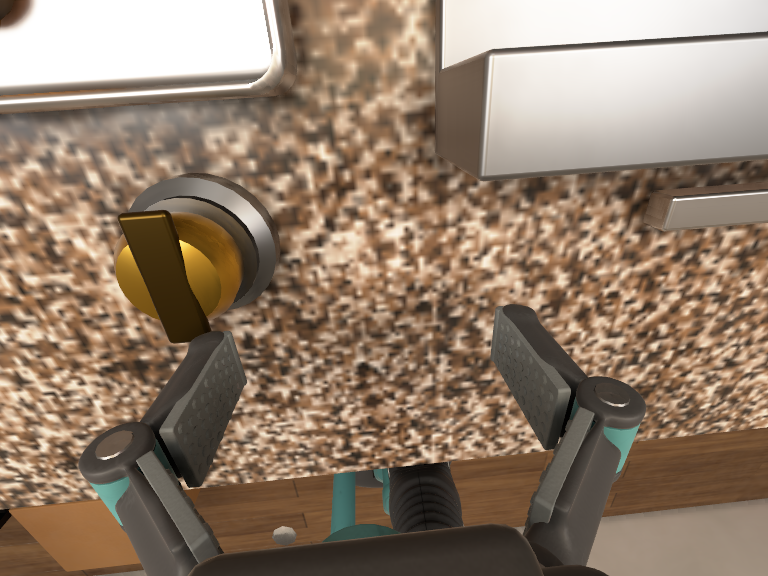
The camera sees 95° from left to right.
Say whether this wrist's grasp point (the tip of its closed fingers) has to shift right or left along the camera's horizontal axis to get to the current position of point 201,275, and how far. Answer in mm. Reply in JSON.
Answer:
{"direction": "left", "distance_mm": 56}

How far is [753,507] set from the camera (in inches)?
77.47

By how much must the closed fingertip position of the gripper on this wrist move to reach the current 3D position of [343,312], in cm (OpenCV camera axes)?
(-1.4, -0.9, 4.4)

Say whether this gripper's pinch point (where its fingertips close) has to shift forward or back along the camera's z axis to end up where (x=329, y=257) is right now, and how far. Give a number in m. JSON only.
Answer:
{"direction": "forward", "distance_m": 0.030}

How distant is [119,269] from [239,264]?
37 mm

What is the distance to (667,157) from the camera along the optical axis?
9.4cm

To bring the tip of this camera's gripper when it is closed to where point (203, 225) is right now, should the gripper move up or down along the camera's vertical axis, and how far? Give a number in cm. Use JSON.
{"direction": "up", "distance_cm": 4.3}

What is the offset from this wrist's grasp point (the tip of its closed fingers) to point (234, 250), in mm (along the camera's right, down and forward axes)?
(-49, -35, -4)

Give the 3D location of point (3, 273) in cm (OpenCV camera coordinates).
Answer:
(-17.0, -0.6, 15.6)

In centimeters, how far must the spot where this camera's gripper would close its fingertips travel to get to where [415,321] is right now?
5.5

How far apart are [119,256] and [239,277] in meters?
0.037

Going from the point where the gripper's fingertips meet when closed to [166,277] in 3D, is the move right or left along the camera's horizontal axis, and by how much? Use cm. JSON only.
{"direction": "left", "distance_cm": 6.7}

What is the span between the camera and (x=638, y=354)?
0.207 meters

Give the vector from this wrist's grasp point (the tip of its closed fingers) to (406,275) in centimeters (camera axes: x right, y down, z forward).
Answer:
(1.7, -2.7, 3.7)

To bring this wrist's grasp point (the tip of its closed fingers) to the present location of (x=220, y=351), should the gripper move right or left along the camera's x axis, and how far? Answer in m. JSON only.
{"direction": "left", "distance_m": 0.048}

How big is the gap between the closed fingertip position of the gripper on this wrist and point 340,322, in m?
0.049

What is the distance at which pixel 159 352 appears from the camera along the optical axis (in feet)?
0.596

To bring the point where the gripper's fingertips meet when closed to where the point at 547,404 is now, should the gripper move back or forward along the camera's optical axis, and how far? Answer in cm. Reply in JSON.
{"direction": "back", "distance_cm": 3.7}

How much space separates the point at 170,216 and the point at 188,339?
0.152 feet

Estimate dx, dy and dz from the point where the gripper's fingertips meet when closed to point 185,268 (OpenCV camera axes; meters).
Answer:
(-0.061, -0.028, -0.017)
